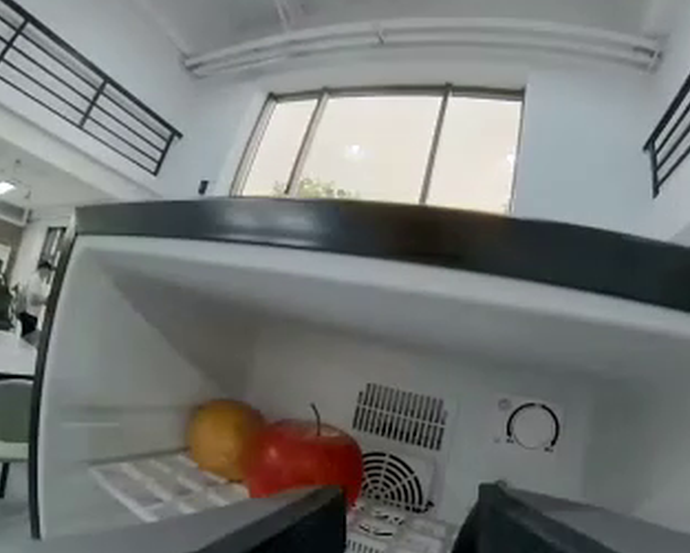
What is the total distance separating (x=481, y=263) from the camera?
0.093 meters

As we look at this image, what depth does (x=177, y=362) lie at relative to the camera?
27.7 cm

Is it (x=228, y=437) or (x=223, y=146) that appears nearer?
(x=228, y=437)

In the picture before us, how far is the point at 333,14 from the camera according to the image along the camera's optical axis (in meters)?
3.558

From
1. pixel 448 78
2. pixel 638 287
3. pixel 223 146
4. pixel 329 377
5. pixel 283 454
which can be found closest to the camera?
pixel 638 287

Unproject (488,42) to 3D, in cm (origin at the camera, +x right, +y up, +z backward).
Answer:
(136.5, 248.9, -293.5)

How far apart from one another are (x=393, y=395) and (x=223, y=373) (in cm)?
17.1

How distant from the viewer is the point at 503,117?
10.342ft

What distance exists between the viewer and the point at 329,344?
326mm

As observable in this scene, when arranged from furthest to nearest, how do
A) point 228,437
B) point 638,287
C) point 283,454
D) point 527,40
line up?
point 527,40
point 228,437
point 283,454
point 638,287

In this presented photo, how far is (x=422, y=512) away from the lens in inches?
9.46

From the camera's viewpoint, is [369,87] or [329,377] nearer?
[329,377]

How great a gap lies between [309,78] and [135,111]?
220.6 centimetres

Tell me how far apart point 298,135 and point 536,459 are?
14.137ft

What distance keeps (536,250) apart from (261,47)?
4786 millimetres

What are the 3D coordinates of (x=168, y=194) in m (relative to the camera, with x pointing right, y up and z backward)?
(-2.268, 1.064, -4.168)

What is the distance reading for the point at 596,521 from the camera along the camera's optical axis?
0.170 feet

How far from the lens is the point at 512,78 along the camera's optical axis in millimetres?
3094

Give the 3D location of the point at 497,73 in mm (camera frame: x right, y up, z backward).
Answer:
(1544, 2263, -3132)

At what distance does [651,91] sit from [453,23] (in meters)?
2.141

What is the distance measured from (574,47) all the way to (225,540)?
13.511 ft

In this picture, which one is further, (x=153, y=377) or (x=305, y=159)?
(x=305, y=159)

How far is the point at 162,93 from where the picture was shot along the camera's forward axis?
13.295 ft
